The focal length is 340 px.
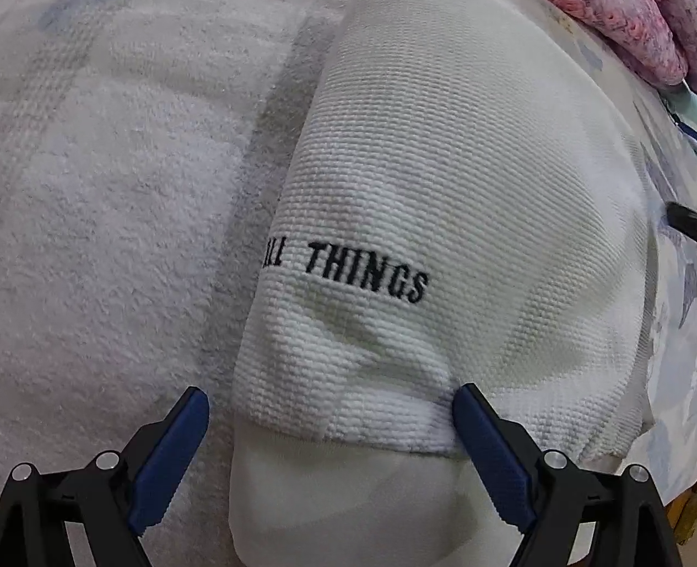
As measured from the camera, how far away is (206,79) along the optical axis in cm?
14.0

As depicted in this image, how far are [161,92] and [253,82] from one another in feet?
0.160

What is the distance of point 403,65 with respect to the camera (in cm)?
10.6

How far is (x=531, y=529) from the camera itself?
0.053m

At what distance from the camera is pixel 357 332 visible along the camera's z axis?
3.88 inches

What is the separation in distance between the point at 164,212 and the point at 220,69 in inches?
3.37

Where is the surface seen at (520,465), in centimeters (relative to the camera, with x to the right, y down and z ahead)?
(4.7, 4.8, 7.2)

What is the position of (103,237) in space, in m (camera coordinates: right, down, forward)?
(-0.106, -0.021, 0.118)

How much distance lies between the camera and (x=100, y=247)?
4.60 inches

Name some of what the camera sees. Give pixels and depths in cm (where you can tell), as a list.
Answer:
- pink quilt [628,11]
- garment [441,210]: 10.2 cm
- white blanket [71,232]: 11.2 cm

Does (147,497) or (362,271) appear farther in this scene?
(362,271)

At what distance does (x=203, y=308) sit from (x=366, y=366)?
0.253 ft

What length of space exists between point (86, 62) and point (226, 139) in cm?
11.0

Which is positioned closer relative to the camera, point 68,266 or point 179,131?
point 68,266

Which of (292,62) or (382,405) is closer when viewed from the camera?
(382,405)

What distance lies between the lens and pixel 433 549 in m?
0.098

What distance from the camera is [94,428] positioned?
0.111m

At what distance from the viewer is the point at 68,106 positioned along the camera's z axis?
0.112 m
